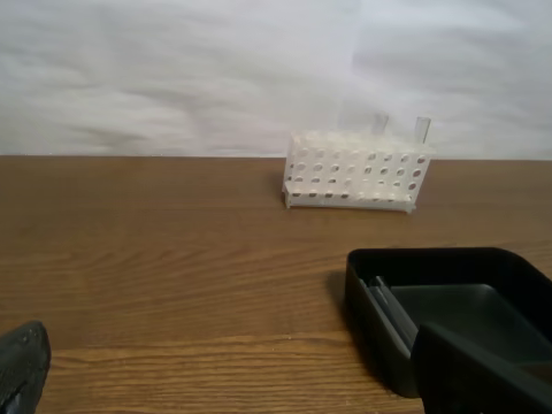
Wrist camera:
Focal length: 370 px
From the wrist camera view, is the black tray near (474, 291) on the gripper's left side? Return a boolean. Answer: False
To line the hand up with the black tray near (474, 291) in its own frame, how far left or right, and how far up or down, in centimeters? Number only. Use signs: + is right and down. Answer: (24.6, 17.1)
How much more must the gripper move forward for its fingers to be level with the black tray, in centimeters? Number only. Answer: 23.8
